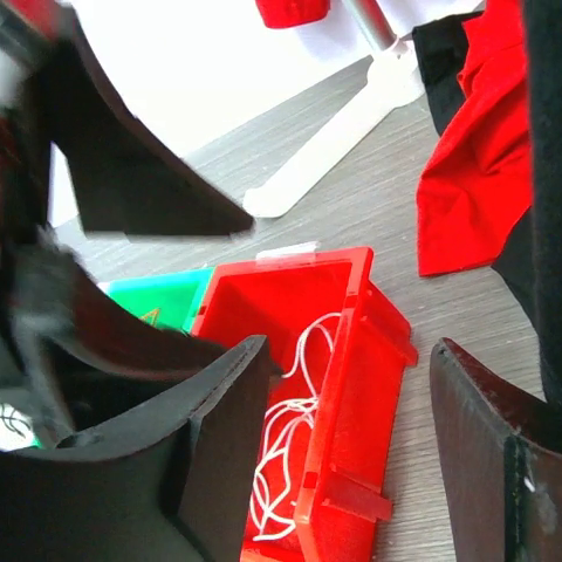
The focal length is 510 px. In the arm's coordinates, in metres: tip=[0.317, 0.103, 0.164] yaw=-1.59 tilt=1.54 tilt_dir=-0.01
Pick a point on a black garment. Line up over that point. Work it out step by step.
Black garment: pixel (440, 35)
Where the gripper would land: (505, 483)
Gap right in the picture ≈ 0.028 m (as if seen from straight overhead; perspective puts the point's pixel left of the landing spot)
Gap up in the picture ≈ 0.347 m
Picture right, in the arm's axes = (cos(yaw), sin(yaw)) = (cos(-1.59), sin(-1.59)) = (-0.019, -1.000)
Picture up, in the arm's axes = (-sin(yaw), cos(yaw)) = (1.000, -0.019)
Move = gap right × picture right + gap up × picture up = 0.028 × (-0.019, -1.000) + 0.347 × (1.000, -0.019) = (0.346, -0.035) m
New position = tip + move = (0.317, 0.103) + (0.346, -0.035) = (0.663, 0.068) m
Length of the move = √(0.346² + (-0.035)²) = 0.348 m
Lined up before the move (within 0.02 m)? 0.348 ≥ 0.02, so no
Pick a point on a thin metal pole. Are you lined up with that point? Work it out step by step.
Thin metal pole: pixel (371, 26)
Where the gripper would land: (505, 483)
Gap right in the picture ≈ -0.019 m
Gap up in the picture ≈ 0.352 m
Picture right, in the arm's axes = (cos(yaw), sin(yaw)) = (cos(-1.59), sin(-1.59)) = (-0.019, -1.000)
Picture up, in the arm's axes = (-sin(yaw), cos(yaw)) = (1.000, -0.019)
Move = gap right × picture right + gap up × picture up = -0.019 × (-0.019, -1.000) + 0.352 × (1.000, -0.019) = (0.352, 0.012) m
New position = tip + move = (0.317, 0.103) + (0.352, 0.012) = (0.669, 0.115) m
Length of the move = √(0.352² + 0.012²) = 0.352 m
Lined up (within 0.02 m)? 0.352 ≥ 0.02, so no
